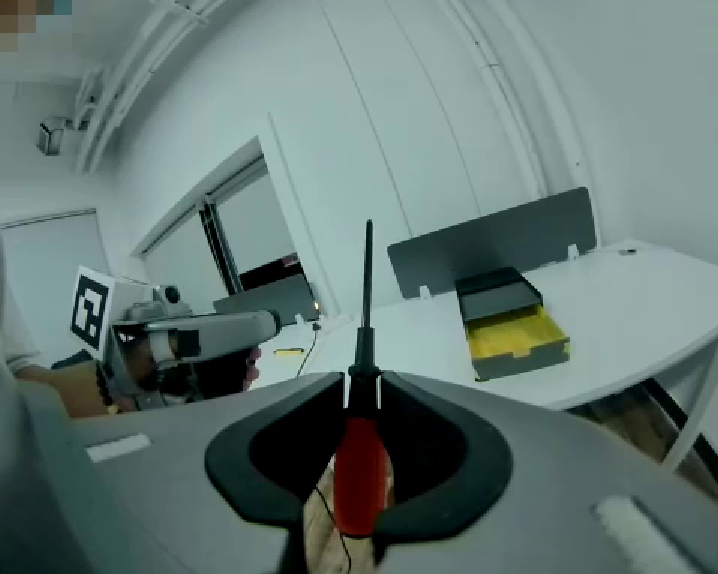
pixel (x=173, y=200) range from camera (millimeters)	1378
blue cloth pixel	Not found.
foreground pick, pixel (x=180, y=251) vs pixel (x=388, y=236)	pixel (x=388, y=236)
